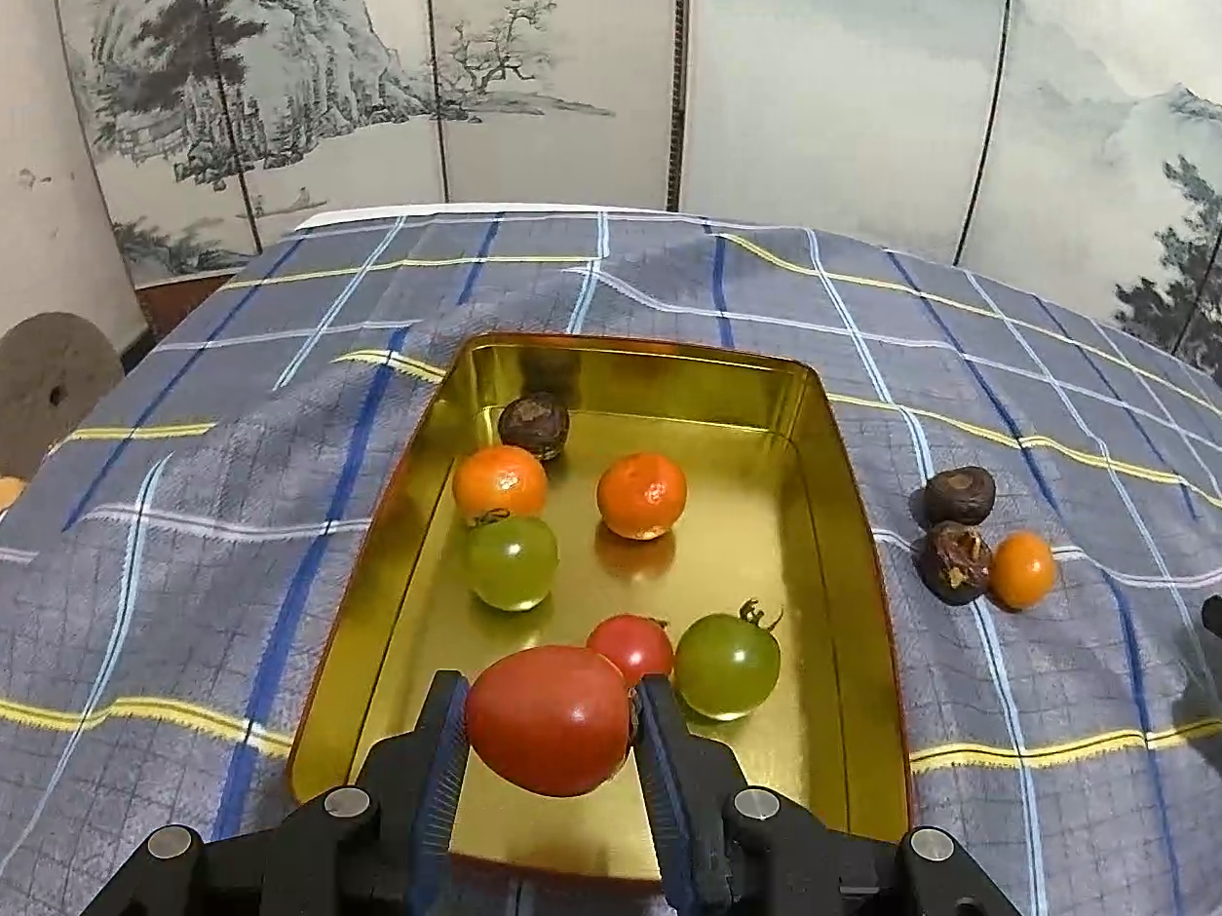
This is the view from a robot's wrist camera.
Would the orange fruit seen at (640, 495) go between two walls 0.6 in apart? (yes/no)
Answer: No
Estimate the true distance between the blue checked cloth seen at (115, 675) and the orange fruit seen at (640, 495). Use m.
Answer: About 0.246 m
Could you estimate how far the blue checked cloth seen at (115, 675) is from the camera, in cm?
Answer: About 21.2 cm
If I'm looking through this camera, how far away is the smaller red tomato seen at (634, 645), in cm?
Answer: About 19.3 cm
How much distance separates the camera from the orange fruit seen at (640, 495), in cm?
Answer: About 24.0 cm
